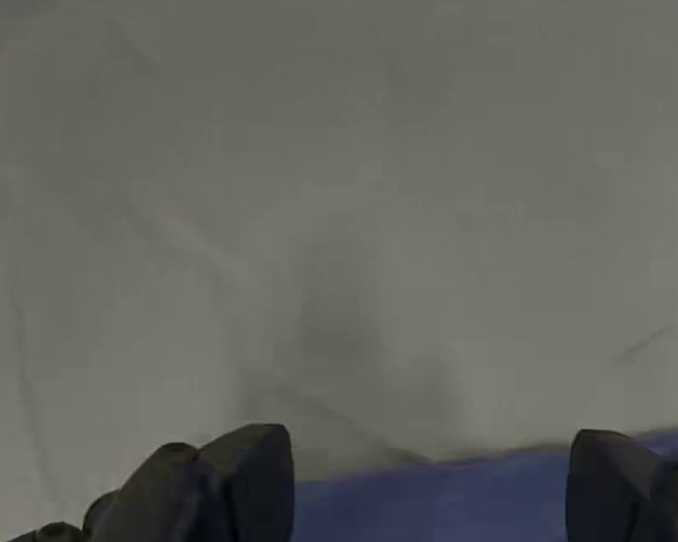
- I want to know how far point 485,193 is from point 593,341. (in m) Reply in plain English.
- The straight-line distance between point 485,193 and point 593,341 is 0.146 m.
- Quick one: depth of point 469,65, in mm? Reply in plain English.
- The range from the camera to point 469,65 is 476 mm.
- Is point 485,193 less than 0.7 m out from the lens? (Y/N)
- Y
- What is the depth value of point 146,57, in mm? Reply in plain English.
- Relative to the camera, point 146,57 sits at a depth of 504 mm.
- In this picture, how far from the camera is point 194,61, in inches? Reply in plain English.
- Point 194,61 has a depth from the camera of 19.3 in.
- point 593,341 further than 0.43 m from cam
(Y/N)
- N
